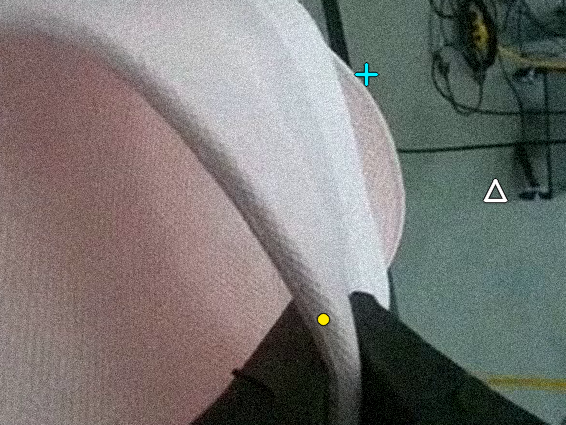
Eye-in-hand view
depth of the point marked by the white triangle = 2.54m
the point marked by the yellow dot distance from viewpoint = 0.08m
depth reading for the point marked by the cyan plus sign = 1.91m
